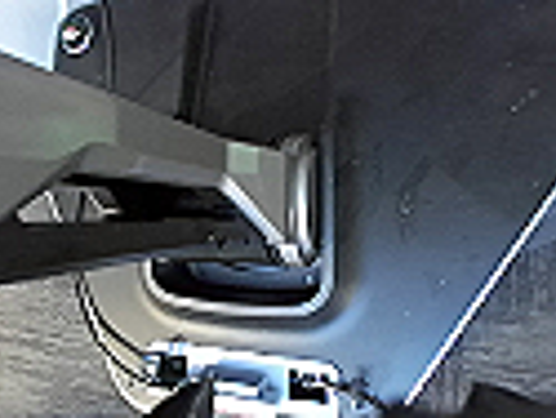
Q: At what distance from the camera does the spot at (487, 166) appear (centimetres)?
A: 36.3 centimetres
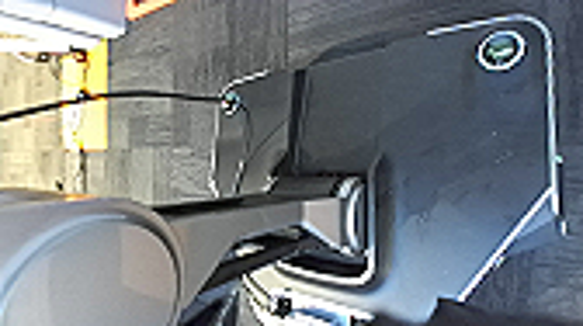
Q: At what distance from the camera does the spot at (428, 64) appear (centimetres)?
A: 49.5 centimetres
